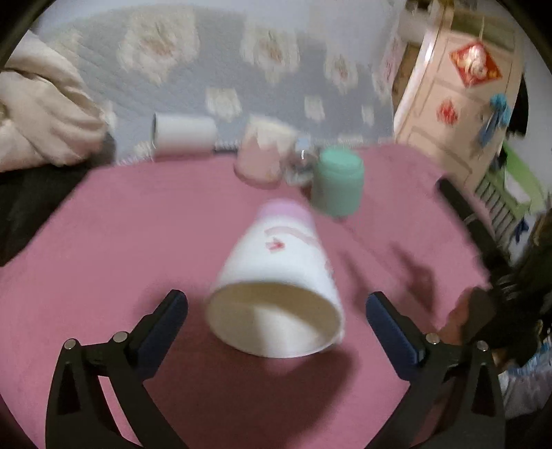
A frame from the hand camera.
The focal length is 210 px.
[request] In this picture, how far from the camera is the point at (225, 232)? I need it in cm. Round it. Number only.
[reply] 22
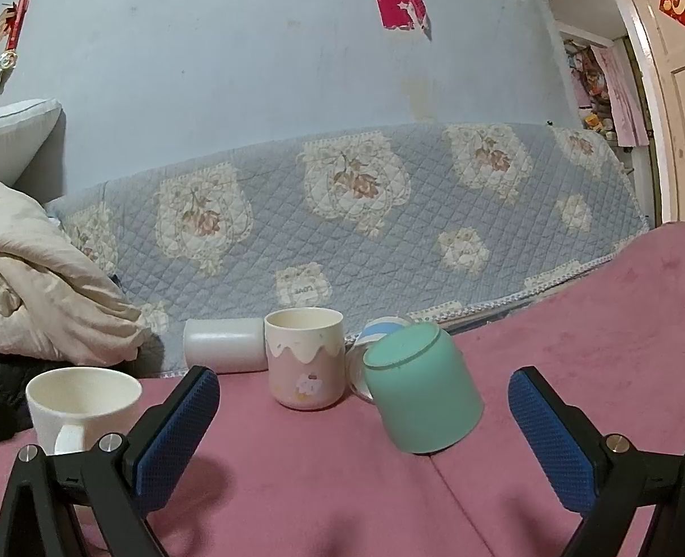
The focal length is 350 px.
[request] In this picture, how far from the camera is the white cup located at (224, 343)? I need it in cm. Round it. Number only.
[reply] 43
